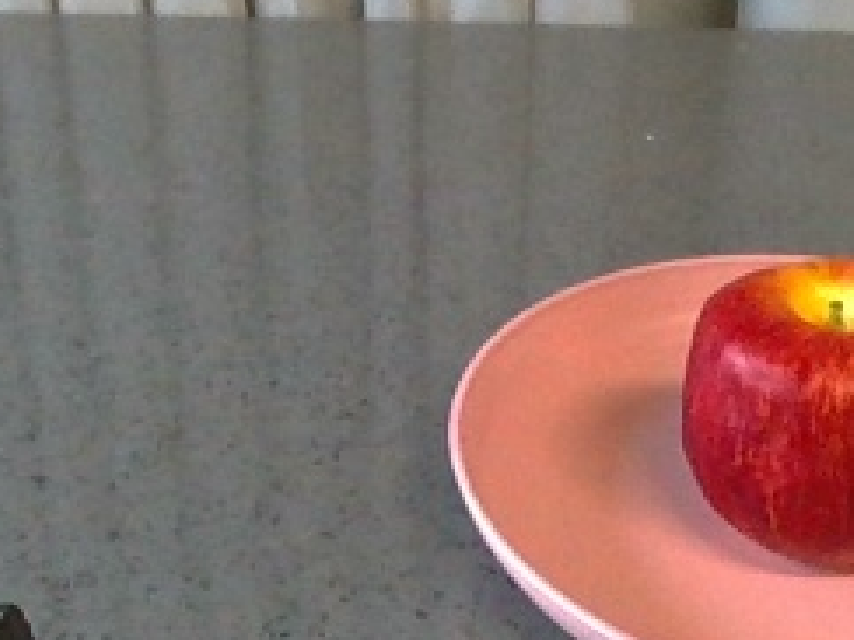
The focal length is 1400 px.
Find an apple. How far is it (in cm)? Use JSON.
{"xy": [834, 372], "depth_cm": 30.3}
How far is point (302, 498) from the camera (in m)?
0.37
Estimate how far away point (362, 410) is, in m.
0.40
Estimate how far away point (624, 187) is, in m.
0.55
